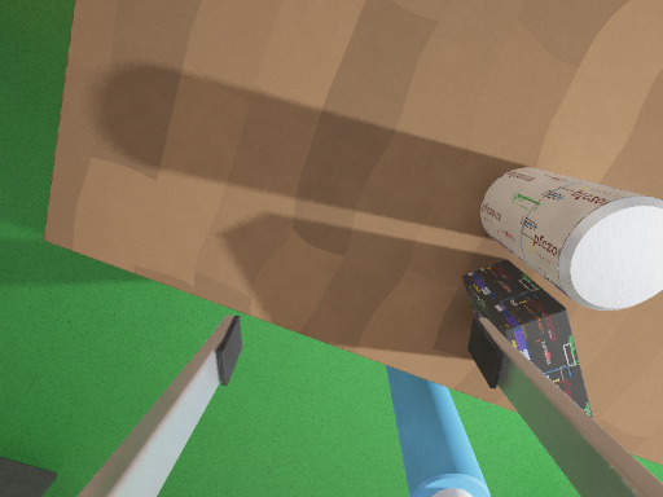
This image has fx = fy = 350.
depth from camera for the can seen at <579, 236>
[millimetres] 182 millimetres
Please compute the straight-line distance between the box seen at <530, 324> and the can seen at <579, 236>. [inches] 3.1 inches
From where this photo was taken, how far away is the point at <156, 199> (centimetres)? 30.5 centimetres
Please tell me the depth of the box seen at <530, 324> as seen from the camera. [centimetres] 23.7 centimetres
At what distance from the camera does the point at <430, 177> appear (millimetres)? 293 millimetres
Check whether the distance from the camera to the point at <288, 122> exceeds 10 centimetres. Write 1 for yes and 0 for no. 1
